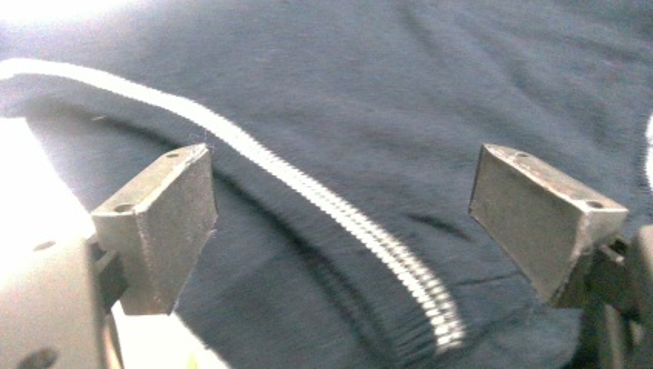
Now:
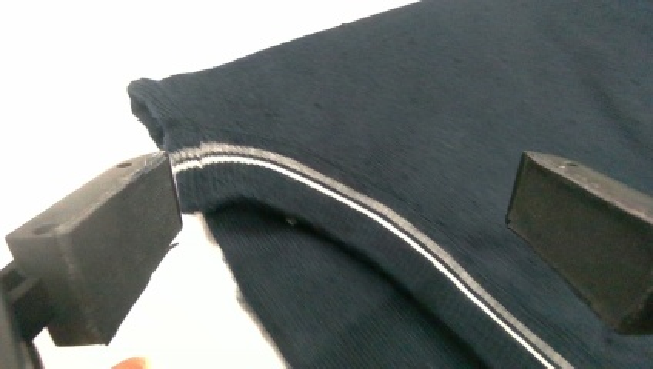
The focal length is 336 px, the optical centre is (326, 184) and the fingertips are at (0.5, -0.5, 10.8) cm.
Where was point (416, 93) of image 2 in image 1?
[240, 24]
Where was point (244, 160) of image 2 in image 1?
[52, 73]
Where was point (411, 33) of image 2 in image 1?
out of view
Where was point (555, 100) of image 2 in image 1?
[367, 24]
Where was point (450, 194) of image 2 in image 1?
[249, 88]
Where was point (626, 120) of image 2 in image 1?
[428, 33]
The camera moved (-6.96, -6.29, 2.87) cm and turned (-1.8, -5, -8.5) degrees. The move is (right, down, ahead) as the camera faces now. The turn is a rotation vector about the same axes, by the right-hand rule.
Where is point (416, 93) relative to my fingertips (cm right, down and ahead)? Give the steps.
In image 1: (240, 24)
Lens distortion: small
With the camera's turn undone = (240, 24) rotated by (1.8, 5, 8.5) degrees = (295, 5)
Disparity in x = 295 − 416 = -121 px
Pixels from centre = 295 − 326 = -31 px
Depth = (focal length × move right − pixels from centre × move ahead) ÷ disparity = (336 × (-6.96) − (-31) × 2.87) ÷ (-121) = (-2338.56 − (-88.97)) ÷ (-121) = -2249.59 ÷ (-121) = 18.6 cm
Right of the camera = (x − centre x) × depth ÷ focal length = (416 − 326) × 18.6 ÷ 336 = 5.0 cm
Down from the camera = (y − centre y) × depth ÷ focal length = (93 − 184) × 18.6 ÷ 336 = -5.0 cm
From the fingertips = (right, down, depth) − fingertips = (5.0, -5.0, 18.6) − (0.5, -0.5, 10.8) = (4.5, -4.5, 7.8) cm
Between the fingers? no
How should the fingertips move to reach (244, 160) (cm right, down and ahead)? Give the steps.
In image 1: (52, 73)
Lens distortion: small
With the camera's turn undone = (52, 73) rotated by (1.8, 5, 8.5) degrees = (113, 33)
Disparity in x = 113 − 244 = -131 px
Pixels from centre = 113 − 326 = -213 px
Depth = (focal length × move right − pixels from centre × move ahead) ÷ disparity = (336 × (-6.96) − (-213) × 2.87) ÷ (-131) = (-2338.56 − (-611.31)) ÷ (-131) = -1727.25 ÷ (-131) = 13.2 cm
Right of the camera = (x − centre x) × depth ÷ focal length = (244 − 326) × 13.2 ÷ 336 = -3.2 cm
Down from the camera = (y − centre y) × depth ÷ focal length = (160 − 184) × 13.2 ÷ 336 = -0.9 cm
From the fingertips = (right, down, depth) − fingertips = (-3.2, -0.9, 13.2) − (0.5, -0.5, 10.8) = (-3.7, -0.4, 2.4) cm
Between the fingers? no
